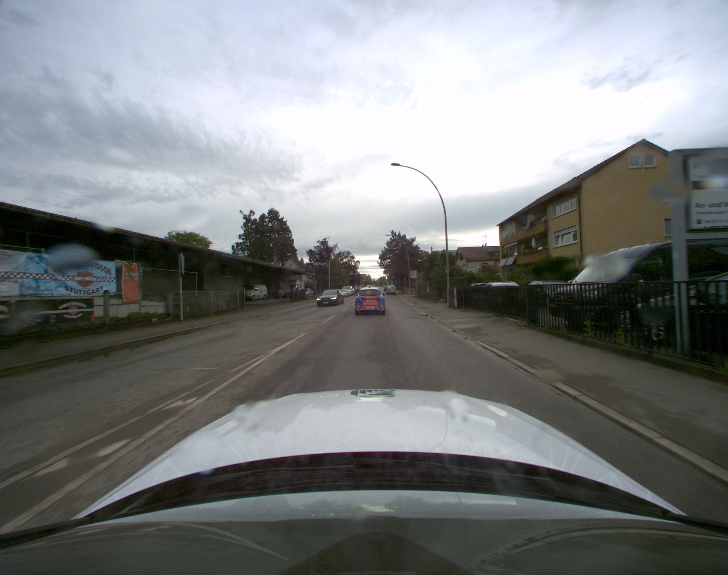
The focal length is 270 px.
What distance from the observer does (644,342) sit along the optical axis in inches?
224

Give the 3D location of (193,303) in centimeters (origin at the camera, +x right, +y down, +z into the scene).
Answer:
(-947, 97, 1471)

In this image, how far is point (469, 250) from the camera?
63.6 meters

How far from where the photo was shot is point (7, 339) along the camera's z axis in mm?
7456

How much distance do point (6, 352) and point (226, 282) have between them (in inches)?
801

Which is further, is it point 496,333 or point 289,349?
point 496,333

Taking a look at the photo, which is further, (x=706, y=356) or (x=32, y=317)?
(x=32, y=317)

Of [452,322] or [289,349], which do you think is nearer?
[289,349]

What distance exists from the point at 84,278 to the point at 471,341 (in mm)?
13975

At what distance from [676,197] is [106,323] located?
53.7ft

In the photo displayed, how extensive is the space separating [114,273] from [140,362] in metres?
7.99

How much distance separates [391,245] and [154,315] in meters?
45.7

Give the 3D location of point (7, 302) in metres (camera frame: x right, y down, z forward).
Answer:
(-9.80, 0.44, 7.38)

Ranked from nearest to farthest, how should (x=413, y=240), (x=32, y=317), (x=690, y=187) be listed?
1. (x=690, y=187)
2. (x=32, y=317)
3. (x=413, y=240)

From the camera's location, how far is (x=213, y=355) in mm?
6575

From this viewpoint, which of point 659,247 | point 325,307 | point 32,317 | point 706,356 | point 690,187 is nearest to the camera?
point 706,356

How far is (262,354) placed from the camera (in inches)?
243

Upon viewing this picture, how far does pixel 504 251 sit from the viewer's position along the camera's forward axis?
35544 mm

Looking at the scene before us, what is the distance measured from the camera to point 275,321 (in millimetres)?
13538

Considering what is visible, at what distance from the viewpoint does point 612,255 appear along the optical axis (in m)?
8.31

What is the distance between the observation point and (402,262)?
53538mm

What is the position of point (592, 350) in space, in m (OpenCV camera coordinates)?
(4.60, 1.32, 5.61)

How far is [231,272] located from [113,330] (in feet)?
60.2
